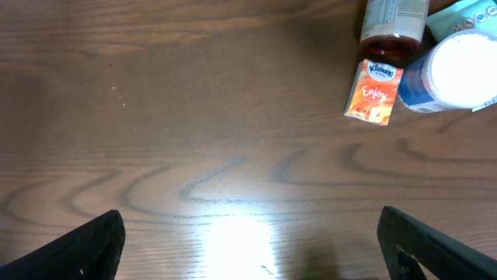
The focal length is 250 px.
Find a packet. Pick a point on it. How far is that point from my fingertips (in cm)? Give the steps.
Where the fingertips would meet: pixel (245, 231), depth ≈ 9.5 cm
Packet: pixel (377, 80), depth ≈ 31.0 cm
Ahead = object depth - fingertip depth = 31.0 - 9.5 = 21.5 cm
Right of the fingertips ≈ 16.2 cm
Down from the fingertips ≈ -10.7 cm
Total distance = √(ahead² + right² + down²) = √(21.5² + 16.2² + (-10.7)²) = 29.0 cm
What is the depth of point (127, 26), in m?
0.380
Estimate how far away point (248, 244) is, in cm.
36.0
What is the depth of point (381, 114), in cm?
31.1
